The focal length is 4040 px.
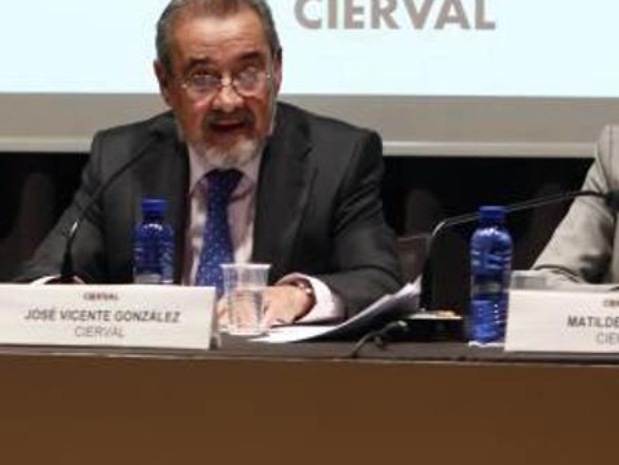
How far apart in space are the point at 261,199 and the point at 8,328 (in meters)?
2.47

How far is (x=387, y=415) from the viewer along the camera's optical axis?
4.58m

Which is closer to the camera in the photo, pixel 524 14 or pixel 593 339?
pixel 593 339

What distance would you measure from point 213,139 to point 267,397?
2554 mm

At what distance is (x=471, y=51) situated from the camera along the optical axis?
9.52 metres

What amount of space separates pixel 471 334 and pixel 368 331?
0.70ft

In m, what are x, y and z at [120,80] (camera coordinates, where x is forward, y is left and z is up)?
(9.76, 0.46, 0.37)

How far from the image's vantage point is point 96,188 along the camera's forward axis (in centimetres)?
740

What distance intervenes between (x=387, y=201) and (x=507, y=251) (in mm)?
4682

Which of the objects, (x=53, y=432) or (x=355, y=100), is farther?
(x=355, y=100)

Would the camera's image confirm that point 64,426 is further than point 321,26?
No

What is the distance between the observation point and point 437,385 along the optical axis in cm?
456

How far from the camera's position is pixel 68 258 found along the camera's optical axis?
6166mm

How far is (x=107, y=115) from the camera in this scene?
386 inches

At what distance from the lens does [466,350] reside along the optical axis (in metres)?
4.78

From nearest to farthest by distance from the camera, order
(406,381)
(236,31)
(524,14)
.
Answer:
1. (406,381)
2. (236,31)
3. (524,14)

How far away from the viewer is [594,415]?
177 inches

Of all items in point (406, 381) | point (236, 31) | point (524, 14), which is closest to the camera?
point (406, 381)

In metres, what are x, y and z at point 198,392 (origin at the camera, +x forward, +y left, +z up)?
(4.64, 0.13, -0.18)

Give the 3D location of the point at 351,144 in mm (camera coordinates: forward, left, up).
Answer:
(7573, -79, 164)

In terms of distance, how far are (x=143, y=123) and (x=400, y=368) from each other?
10.1 feet

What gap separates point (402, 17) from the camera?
9515 mm

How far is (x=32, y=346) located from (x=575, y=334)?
658 millimetres
